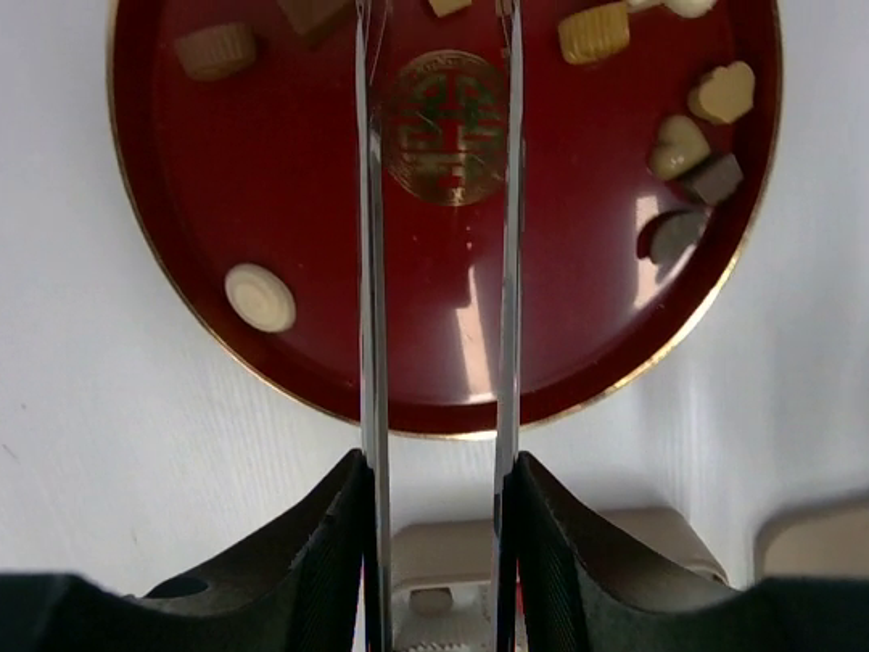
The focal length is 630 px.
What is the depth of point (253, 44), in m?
0.276
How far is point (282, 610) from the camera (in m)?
0.068
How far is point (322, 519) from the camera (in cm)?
10.2
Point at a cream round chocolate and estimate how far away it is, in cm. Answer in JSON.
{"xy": [261, 297], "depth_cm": 31.2}
